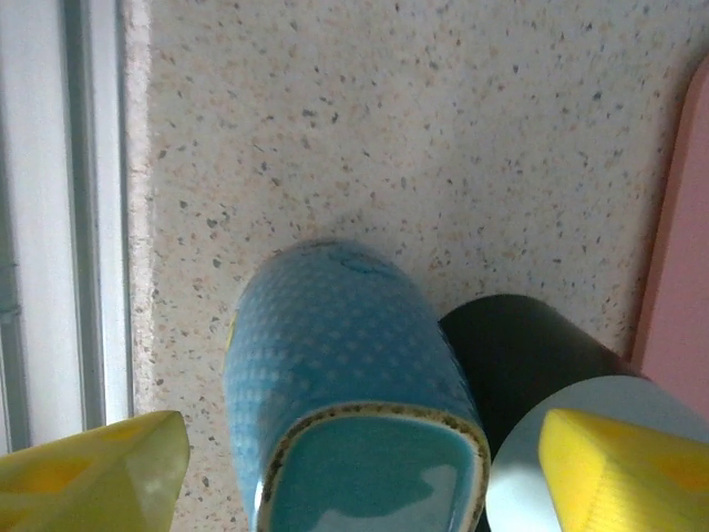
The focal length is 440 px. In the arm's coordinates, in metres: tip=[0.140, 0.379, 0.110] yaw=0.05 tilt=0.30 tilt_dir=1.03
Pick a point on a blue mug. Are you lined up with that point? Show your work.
Blue mug: pixel (358, 437)
Going straight down, the gripper lands at: (362, 431)
Gap right in the picture: about -0.001 m
Gap up in the picture: about 0.002 m
Picture right, in the arm's axes = (cos(yaw), sin(yaw)) = (cos(0.05), sin(0.05)) = (0.999, 0.050)
Picture up, in the arm's axes = (-sin(yaw), cos(yaw)) = (-0.050, 0.999)
Move = gap right * picture right + gap up * picture up = -0.001 * (0.999, 0.050) + 0.002 * (-0.050, 0.999) = (-0.001, 0.002) m
Goal = tip + move = (0.140, 0.379) + (-0.001, 0.002) = (0.139, 0.381) m
Length of the move = sqrt((-0.001)^2 + 0.002^2) = 0.002 m
Lined up (within 0.02 m)? 0.002 < 0.02, so yes
